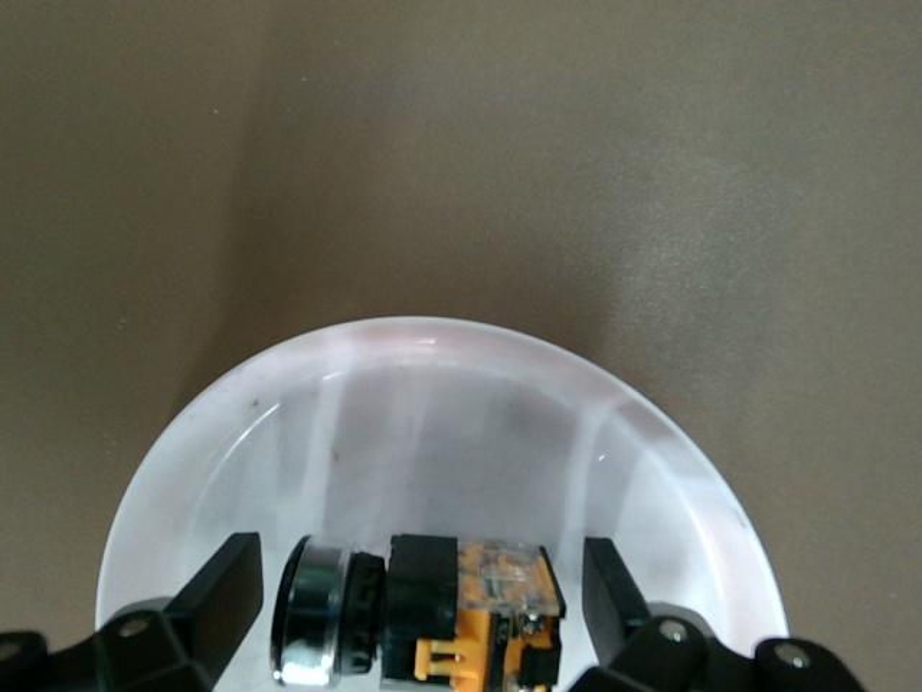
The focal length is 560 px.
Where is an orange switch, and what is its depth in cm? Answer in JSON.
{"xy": [432, 613], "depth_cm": 12.9}
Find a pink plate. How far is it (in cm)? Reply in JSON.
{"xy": [432, 339], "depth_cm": 15.0}
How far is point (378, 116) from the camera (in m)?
0.157
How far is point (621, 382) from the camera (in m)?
0.140
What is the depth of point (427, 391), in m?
0.158
